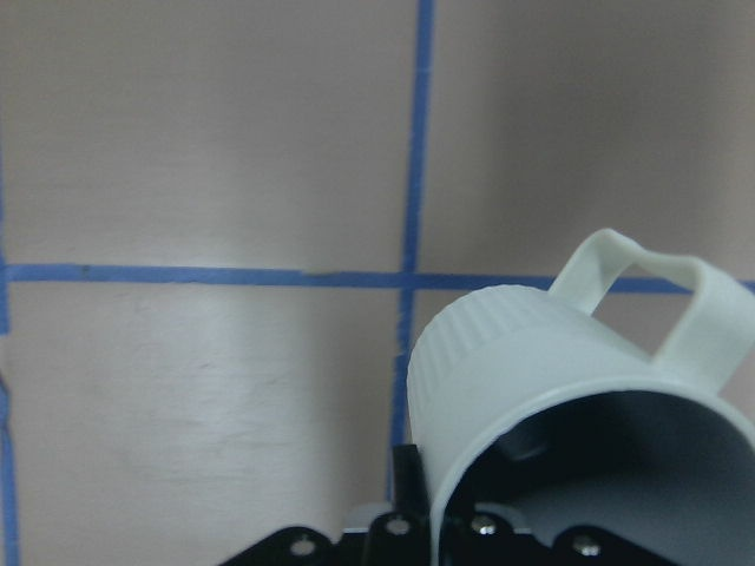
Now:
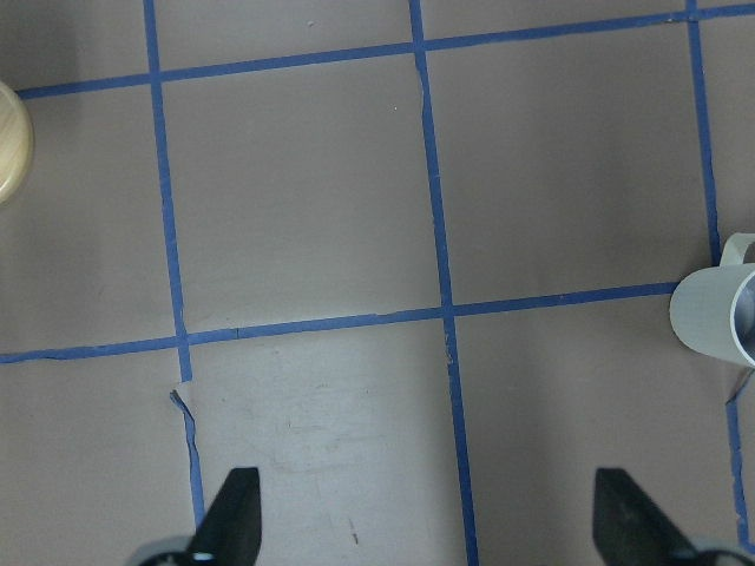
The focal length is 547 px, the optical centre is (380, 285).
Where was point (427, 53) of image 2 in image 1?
out of view
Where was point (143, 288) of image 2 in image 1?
out of view
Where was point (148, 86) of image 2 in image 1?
out of view
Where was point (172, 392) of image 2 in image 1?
out of view
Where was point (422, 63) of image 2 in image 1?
out of view
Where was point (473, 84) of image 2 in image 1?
out of view
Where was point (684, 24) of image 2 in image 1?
out of view
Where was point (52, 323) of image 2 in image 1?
out of view
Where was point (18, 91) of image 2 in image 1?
out of view
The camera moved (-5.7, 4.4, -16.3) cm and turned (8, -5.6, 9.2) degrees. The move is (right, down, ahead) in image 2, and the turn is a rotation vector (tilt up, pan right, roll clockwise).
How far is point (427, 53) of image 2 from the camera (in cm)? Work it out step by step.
Same point in image 1: out of view, so can't triangulate
Depth ≈ 48.8 cm
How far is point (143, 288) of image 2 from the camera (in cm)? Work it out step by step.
Same point in image 1: out of view, so can't triangulate
Depth ≈ 49.3 cm
